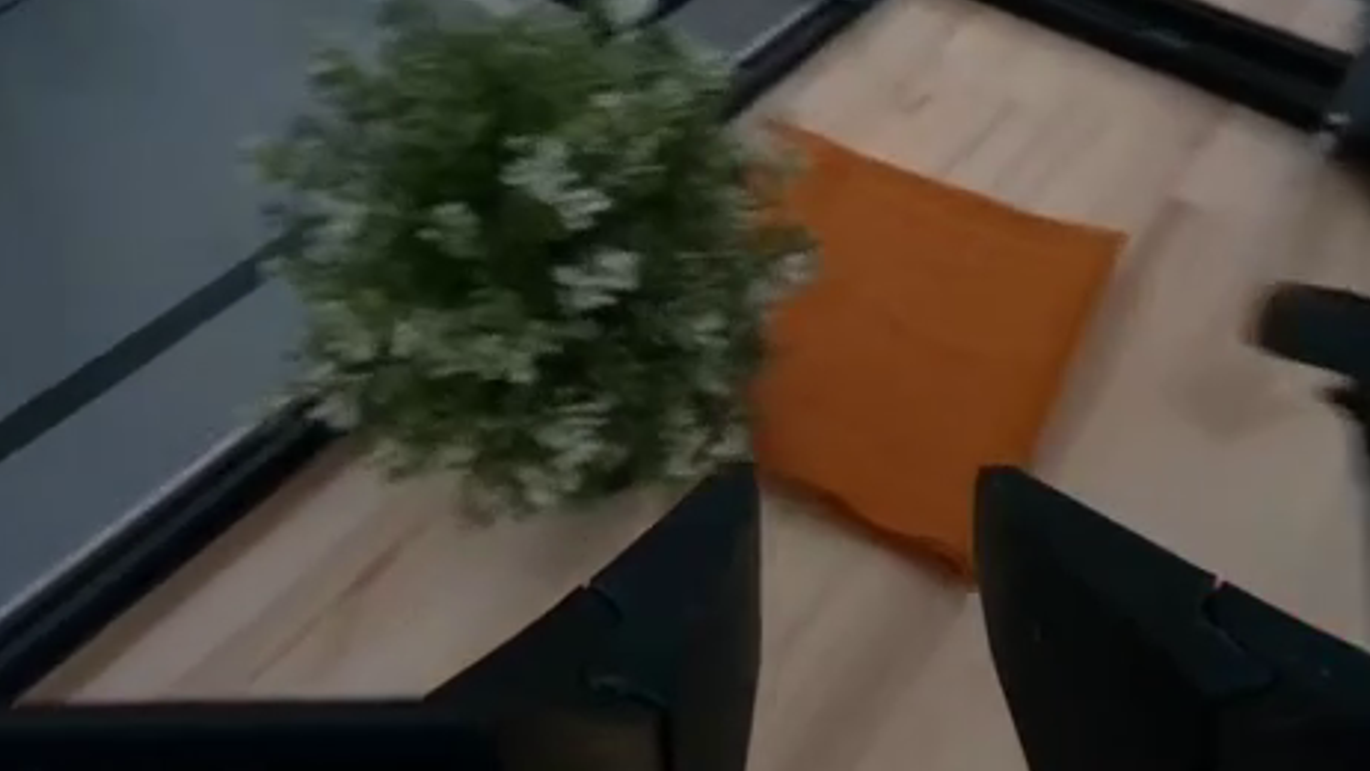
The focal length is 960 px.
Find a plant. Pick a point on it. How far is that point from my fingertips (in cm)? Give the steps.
Where the fingertips would meet: at (872, 521), depth ≈ 11.0 cm
Plant: at (544, 256), depth ≈ 28.4 cm
Ahead = object depth − fingertip depth = 28.4 − 11.0 = 17.4 cm
Right of the fingertips ≈ -8.1 cm
Down from the fingertips ≈ -4.8 cm
Straight-line distance = √(ahead² + right² + down²) = √(17.4² + (-8.1)² + (-4.8)²) = 19.8 cm
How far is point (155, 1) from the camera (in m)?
2.230
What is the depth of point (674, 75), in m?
0.297
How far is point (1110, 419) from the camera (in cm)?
46.6
